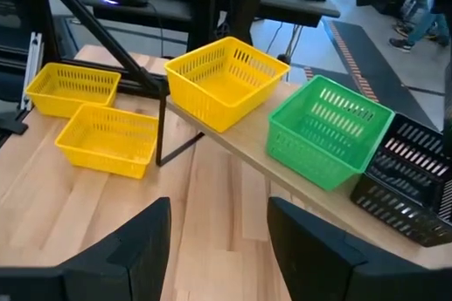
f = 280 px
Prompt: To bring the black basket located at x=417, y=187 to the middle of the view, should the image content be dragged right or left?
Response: left

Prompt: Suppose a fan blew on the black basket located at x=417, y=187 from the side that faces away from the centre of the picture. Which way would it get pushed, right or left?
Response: left

